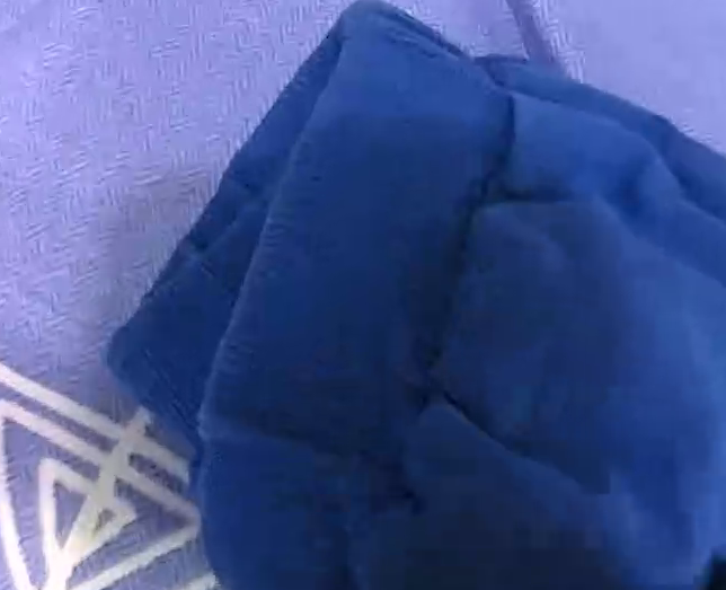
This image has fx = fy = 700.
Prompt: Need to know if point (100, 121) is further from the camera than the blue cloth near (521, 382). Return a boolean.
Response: True

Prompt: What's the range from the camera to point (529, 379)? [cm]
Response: Close to 10.5 cm.

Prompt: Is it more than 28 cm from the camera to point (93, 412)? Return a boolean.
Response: False

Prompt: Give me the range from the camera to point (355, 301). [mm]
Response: Roughly 111 mm from the viewpoint.

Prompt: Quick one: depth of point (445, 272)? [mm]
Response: 115 mm.

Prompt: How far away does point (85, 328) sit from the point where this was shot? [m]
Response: 0.144 m from the camera.

